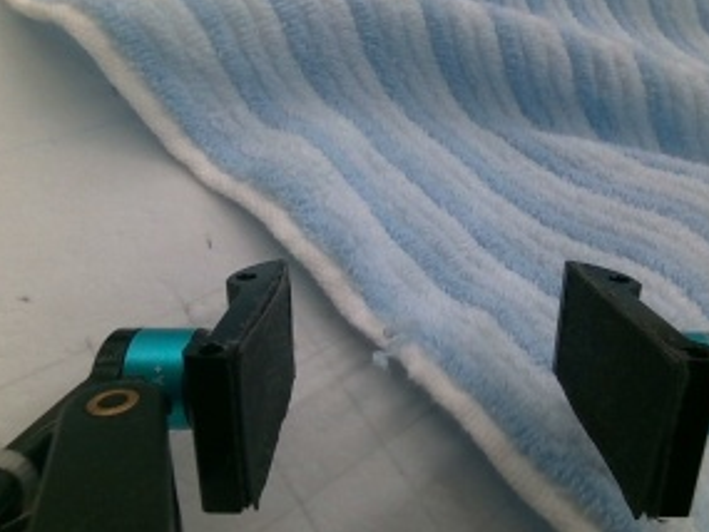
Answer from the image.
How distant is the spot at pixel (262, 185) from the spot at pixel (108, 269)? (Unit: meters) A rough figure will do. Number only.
0.04
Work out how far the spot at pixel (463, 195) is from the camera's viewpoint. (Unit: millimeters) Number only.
150
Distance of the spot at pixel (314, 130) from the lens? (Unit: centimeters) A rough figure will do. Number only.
15
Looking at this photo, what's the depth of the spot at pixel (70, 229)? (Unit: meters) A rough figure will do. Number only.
0.12
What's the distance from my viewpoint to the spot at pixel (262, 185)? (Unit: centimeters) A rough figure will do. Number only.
12
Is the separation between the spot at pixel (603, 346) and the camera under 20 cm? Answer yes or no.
Yes
